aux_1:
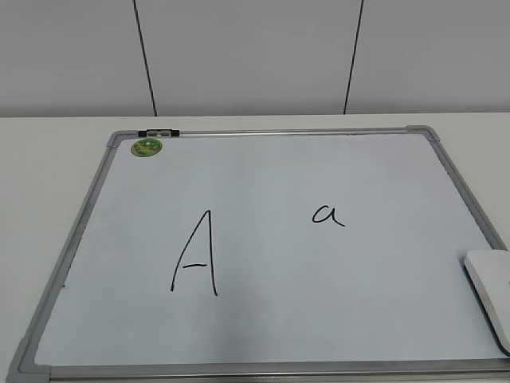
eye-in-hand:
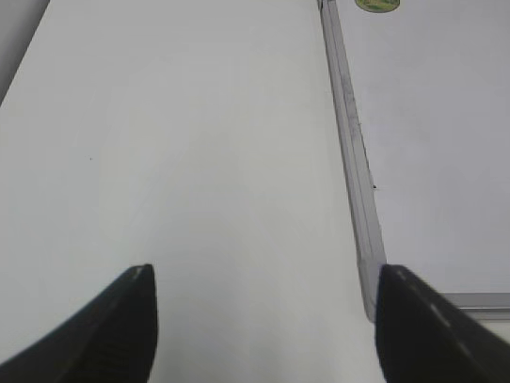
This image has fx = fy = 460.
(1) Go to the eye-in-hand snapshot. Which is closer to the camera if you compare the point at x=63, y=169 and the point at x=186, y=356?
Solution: point at x=186, y=356
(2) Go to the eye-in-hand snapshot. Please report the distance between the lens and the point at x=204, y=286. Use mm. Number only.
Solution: 371
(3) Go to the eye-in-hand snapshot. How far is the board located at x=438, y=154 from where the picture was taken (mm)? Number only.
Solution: 440
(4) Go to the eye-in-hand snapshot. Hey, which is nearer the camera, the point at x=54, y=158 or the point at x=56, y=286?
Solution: point at x=56, y=286
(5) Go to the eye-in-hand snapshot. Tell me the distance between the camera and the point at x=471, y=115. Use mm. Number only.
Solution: 468
